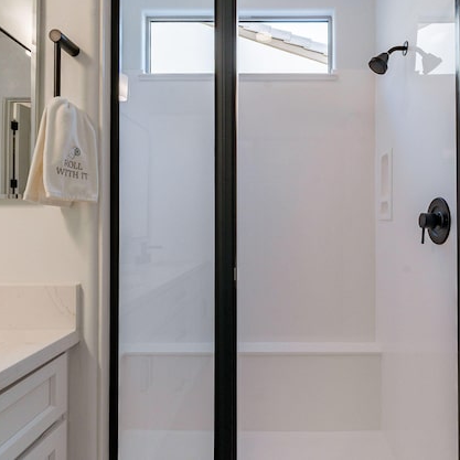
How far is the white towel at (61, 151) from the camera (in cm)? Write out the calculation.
Opposite edges: (61, 96), (61, 206)
Actual span ≈ 32.4 cm
Span in the image = 206 − 96 = 110 px
Focal length ≈ 360 px
Depth = focal length × actual span ÷ span in the image = 360 × 32.4 ÷ 110 = 106.0 cm
